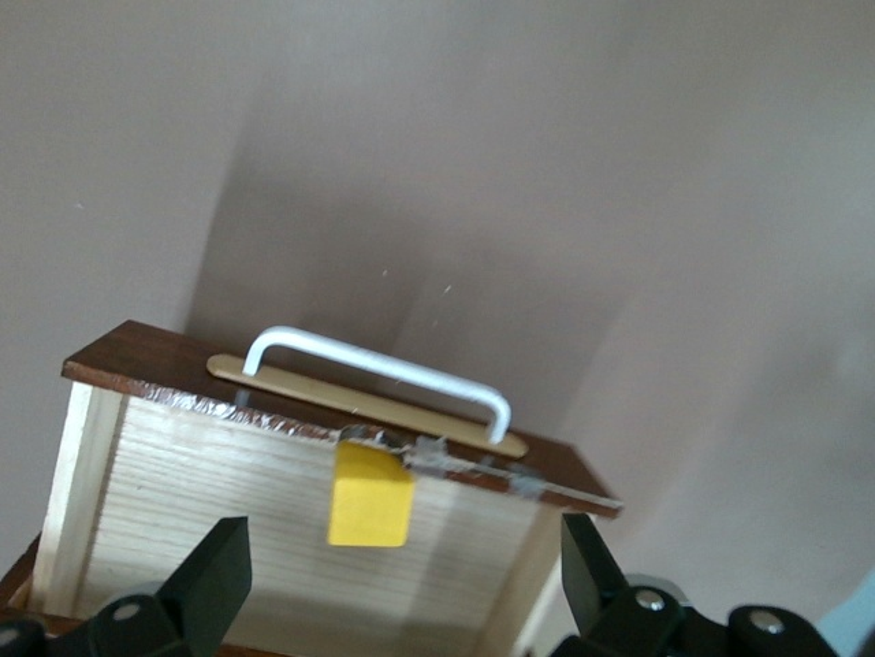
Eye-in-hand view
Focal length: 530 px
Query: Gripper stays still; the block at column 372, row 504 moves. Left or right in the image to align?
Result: Right
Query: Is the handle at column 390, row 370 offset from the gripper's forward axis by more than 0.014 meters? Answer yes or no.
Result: Yes
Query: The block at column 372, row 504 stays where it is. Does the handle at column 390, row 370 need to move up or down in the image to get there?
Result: Down
